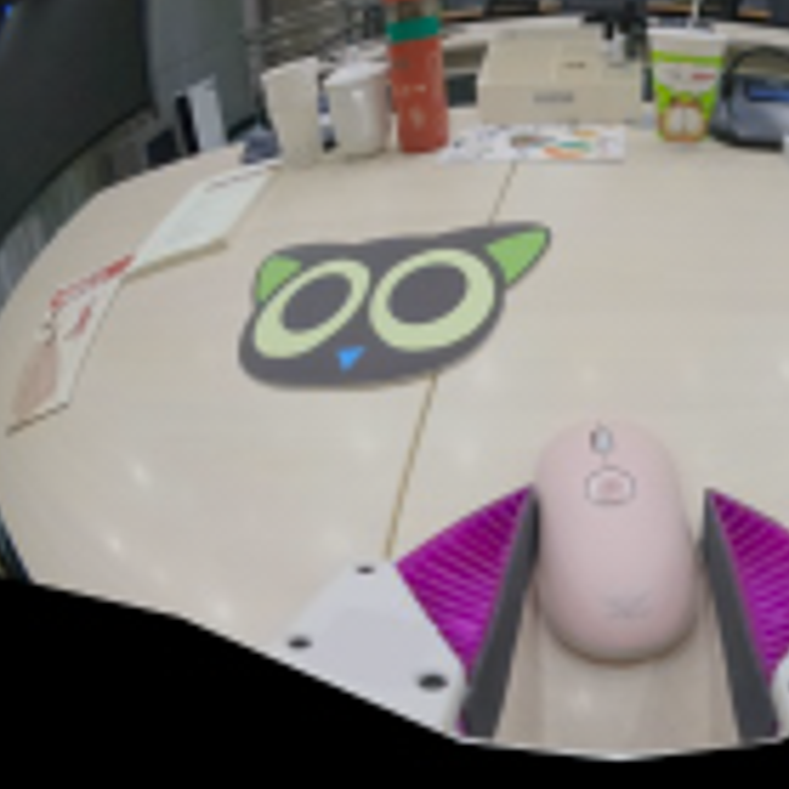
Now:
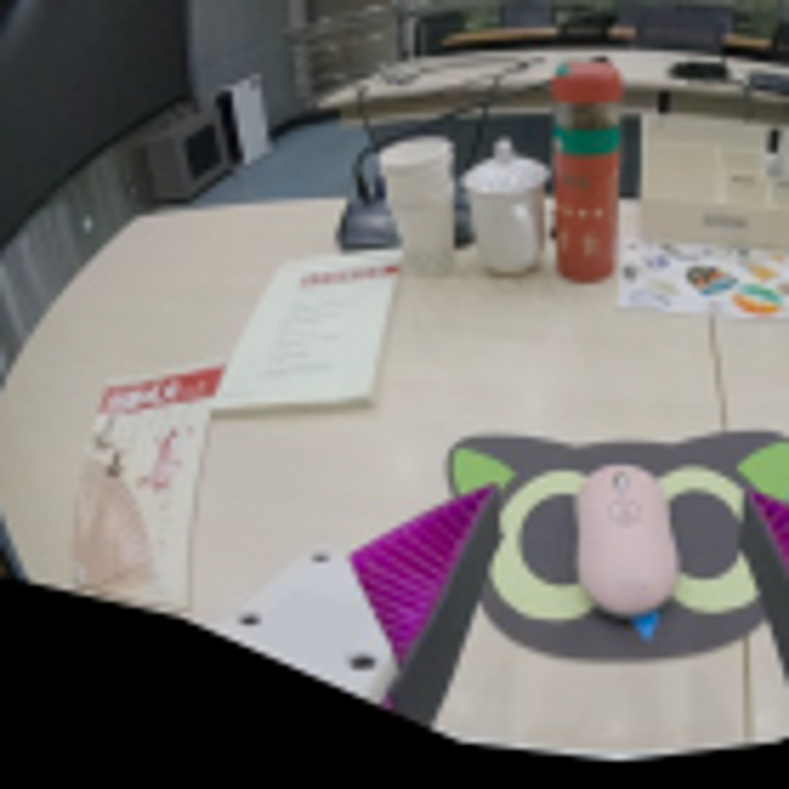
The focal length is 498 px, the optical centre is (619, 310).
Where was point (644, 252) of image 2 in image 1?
[478, 129]
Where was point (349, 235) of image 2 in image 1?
[248, 153]
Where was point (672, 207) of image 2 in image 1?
[504, 89]
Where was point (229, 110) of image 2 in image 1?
[188, 113]
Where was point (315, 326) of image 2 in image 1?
[206, 210]
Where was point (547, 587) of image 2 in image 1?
[289, 333]
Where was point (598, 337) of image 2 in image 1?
[411, 182]
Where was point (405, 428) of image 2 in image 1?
[242, 254]
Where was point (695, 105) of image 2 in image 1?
hidden
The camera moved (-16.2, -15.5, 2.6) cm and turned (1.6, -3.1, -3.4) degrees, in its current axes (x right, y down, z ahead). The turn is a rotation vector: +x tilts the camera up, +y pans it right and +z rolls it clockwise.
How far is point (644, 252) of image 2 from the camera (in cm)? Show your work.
Match in image 1: (478, 129)
Lens distortion: too large to triangulate
Depth by eye: about 58.3 cm
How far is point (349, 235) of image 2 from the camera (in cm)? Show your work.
Match in image 1: (248, 153)
Lens distortion: too large to triangulate
Depth by eye: about 56.8 cm
